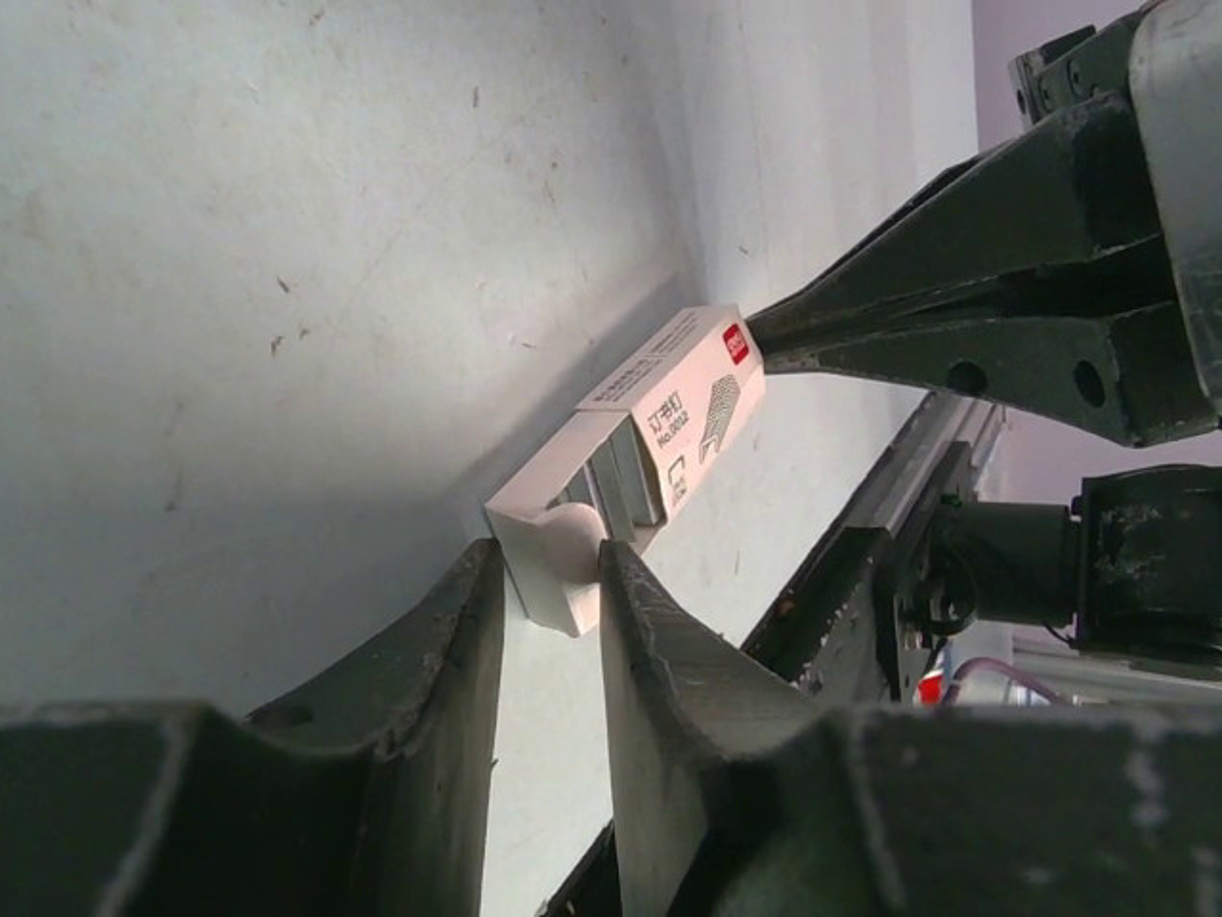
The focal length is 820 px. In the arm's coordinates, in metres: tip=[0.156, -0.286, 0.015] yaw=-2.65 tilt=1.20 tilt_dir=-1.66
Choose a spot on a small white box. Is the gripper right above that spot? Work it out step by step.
Small white box: pixel (604, 486)
Spot straight below the gripper: (547, 559)
Error right in the image ≈ 0.014 m
Error up in the image ≈ 0.013 m
Image right, in the arm's axes = (cos(yaw), sin(yaw)) = (cos(-2.65), sin(-2.65)) = (-0.882, -0.472)
Image up, in the arm's axes = (-sin(yaw), cos(yaw)) = (0.472, -0.882)
Move = error right · image right + error up · image up = 0.014 · (-0.882, -0.472) + 0.013 · (0.472, -0.882) = (-0.006, -0.018) m
New position = tip + move = (0.156, -0.286) + (-0.006, -0.018) = (0.150, -0.304) m
Distance to move = √((-0.006)² + (-0.018)²) = 0.019 m
Lined up (within 0.02 m)? 0.019 < 0.02, so yes
